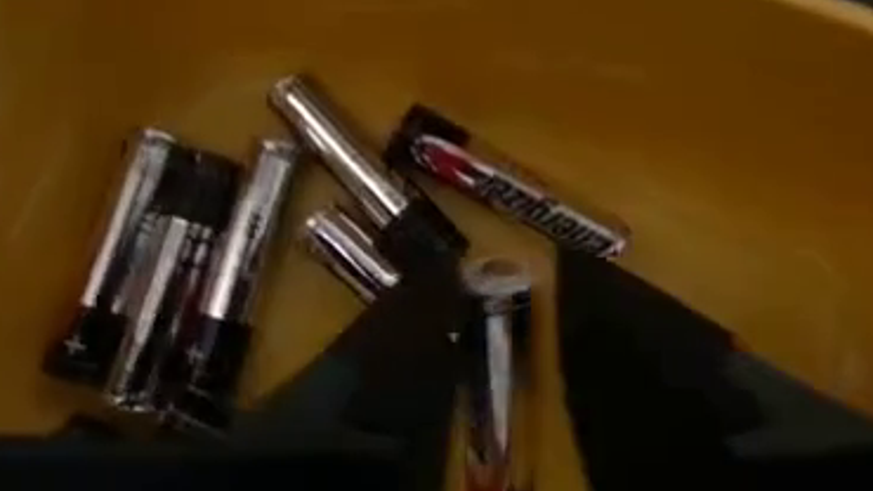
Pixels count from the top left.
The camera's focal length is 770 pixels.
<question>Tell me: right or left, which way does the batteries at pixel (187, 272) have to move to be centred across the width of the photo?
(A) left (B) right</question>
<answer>(B)</answer>
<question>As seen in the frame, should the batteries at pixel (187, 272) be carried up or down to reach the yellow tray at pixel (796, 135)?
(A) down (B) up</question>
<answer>(B)</answer>
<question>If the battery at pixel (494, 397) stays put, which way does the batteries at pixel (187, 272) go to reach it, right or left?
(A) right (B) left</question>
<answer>(A)</answer>
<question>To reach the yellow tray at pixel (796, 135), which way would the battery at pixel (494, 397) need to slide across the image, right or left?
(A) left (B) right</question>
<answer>(B)</answer>
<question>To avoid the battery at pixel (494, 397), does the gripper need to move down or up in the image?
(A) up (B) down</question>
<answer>(A)</answer>
